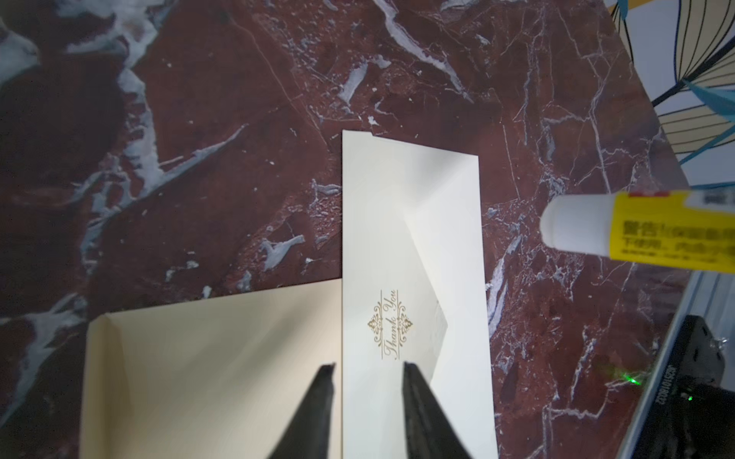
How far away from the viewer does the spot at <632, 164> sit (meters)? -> 0.293 m
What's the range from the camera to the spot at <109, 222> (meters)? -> 0.117 m
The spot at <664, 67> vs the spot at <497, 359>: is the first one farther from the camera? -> Yep
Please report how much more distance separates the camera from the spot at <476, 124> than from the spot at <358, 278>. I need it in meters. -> 0.052 m
